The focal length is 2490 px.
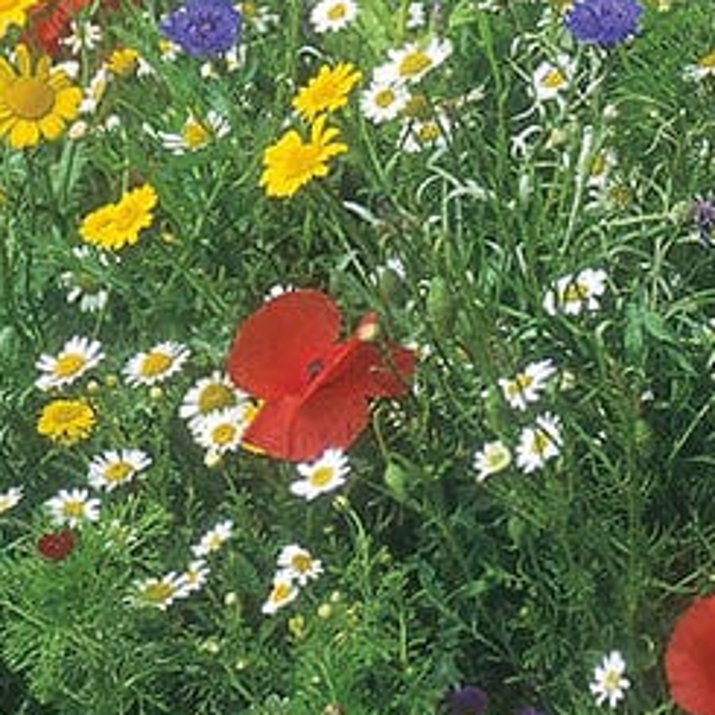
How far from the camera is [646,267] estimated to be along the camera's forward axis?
9.09 feet

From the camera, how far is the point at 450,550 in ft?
8.61

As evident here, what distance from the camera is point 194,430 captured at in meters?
2.68

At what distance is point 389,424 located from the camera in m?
2.69

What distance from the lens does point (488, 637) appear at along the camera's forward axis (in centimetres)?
267

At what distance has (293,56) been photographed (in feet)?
10.0

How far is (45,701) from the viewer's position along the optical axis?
2523 millimetres

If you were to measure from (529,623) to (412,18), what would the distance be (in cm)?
86

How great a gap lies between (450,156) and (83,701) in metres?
0.82

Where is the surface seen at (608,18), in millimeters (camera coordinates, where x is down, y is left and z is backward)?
(-363, -268, -2643)

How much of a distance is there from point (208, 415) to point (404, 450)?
8.4 inches

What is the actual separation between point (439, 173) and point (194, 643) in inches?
24.1

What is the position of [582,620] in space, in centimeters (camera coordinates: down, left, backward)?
(27, -23, -257)

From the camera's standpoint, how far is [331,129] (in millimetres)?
2846

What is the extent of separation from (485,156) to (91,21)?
0.81 meters

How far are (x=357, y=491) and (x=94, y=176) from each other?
72 cm

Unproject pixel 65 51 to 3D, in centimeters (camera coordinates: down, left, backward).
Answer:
(-43, 41, -351)

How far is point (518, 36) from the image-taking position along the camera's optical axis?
3149mm
